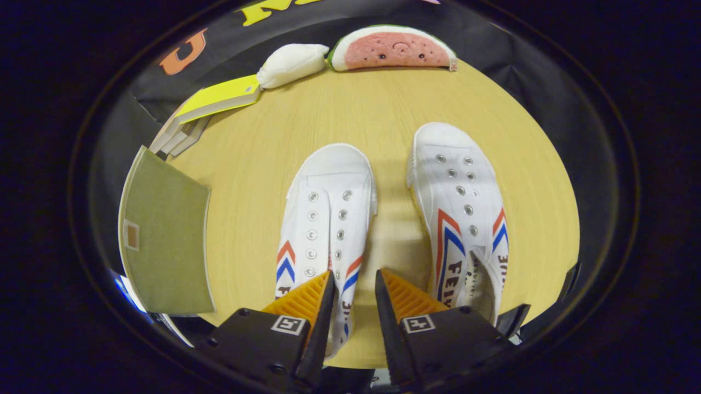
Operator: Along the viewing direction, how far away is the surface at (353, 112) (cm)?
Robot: around 24.0 centimeters
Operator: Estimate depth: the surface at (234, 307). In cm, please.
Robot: around 16.3 centimeters
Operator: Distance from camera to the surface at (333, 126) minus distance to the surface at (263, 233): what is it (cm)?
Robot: around 4.0 centimeters
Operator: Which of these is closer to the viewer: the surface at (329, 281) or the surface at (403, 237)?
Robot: the surface at (329, 281)
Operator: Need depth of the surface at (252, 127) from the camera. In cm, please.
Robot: around 27.7 centimeters
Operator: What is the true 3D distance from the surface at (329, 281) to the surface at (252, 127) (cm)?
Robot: around 34.2 centimeters
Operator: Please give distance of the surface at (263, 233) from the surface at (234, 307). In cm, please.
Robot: around 15.4 centimeters
